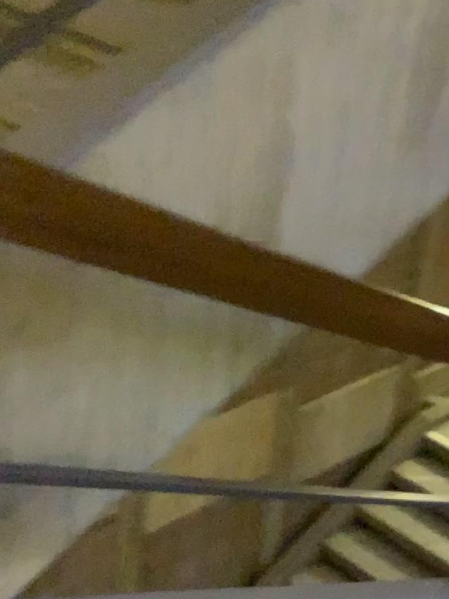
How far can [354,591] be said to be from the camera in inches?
117

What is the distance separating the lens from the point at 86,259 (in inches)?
70.1

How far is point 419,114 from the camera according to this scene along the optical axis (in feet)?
8.42

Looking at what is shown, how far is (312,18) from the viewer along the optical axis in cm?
221

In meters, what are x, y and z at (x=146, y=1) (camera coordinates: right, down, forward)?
(-0.20, -0.77, 3.08)

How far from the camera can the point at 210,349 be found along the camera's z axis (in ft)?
7.83

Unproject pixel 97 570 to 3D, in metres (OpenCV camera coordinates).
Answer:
(-0.27, 0.57, 2.37)

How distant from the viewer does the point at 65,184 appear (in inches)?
66.7

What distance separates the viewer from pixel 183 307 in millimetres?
2291

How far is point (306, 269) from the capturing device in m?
2.22

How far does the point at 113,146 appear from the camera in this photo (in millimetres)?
1985

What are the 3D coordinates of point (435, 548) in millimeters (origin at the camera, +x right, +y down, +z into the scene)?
(621, 732, 3319)
